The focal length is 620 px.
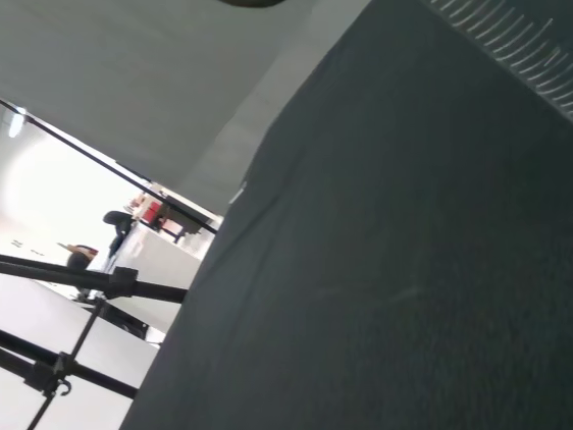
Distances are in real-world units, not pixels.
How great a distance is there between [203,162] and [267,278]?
6.492 ft

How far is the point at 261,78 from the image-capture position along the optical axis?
6.684 feet

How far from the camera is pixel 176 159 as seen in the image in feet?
7.936

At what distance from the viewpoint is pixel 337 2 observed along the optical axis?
177.6cm

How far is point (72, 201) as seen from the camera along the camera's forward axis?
6.860 meters

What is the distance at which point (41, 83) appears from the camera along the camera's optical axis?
2.241 m

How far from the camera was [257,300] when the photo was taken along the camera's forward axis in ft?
1.497

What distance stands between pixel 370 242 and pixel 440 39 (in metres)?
0.177

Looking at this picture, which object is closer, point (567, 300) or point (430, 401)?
point (567, 300)

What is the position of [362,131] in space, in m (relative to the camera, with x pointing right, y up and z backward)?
(0.057, 0.062, -0.465)

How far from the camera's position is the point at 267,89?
2062mm

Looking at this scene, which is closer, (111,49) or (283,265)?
(283,265)

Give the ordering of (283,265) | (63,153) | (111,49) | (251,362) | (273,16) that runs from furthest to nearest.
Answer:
(63,153)
(111,49)
(273,16)
(283,265)
(251,362)

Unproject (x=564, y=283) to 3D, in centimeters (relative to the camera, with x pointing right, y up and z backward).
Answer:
(7.9, -2.0, -18.0)

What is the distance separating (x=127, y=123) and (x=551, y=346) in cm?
227.6

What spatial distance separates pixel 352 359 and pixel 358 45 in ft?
1.601

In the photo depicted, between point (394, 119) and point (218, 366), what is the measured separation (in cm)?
21.3

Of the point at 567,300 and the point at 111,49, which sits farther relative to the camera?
the point at 111,49

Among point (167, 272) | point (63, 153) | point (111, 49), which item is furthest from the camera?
point (63, 153)

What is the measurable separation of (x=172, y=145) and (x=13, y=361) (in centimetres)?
159.5

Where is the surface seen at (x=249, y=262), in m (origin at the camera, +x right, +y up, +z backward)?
(-0.033, -0.042, -0.552)

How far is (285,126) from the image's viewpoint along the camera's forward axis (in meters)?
0.808

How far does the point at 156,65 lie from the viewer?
207.6 cm
